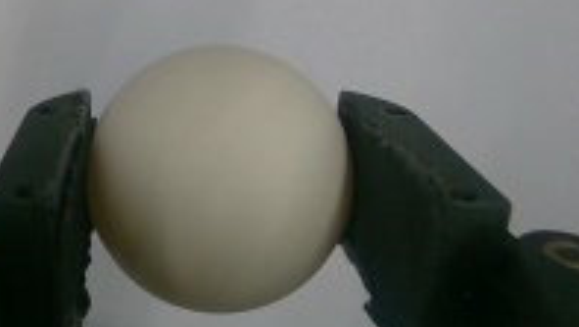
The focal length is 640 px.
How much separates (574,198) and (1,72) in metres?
0.246

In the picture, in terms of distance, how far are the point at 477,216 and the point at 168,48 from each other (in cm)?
22.7

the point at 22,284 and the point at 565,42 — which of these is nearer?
the point at 22,284

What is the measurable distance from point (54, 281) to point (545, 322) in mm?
46

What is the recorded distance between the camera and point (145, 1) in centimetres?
28.0

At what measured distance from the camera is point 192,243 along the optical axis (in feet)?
0.242

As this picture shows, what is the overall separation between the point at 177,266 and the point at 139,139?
1.6cm

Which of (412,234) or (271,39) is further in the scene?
(271,39)

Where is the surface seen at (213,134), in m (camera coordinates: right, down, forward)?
(-0.009, -0.003, 0.074)

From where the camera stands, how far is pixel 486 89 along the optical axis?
0.914ft

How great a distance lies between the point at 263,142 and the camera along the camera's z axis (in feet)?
0.247

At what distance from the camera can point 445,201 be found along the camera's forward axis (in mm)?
70

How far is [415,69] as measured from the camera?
279 millimetres

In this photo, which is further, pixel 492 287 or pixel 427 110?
pixel 427 110

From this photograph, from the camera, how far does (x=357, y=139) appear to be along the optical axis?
0.290ft

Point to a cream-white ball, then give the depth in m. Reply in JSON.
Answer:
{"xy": [218, 181], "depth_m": 0.073}

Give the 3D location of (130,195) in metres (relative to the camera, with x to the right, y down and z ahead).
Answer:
(-0.019, 0.004, 0.075)

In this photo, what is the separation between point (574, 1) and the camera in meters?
0.284
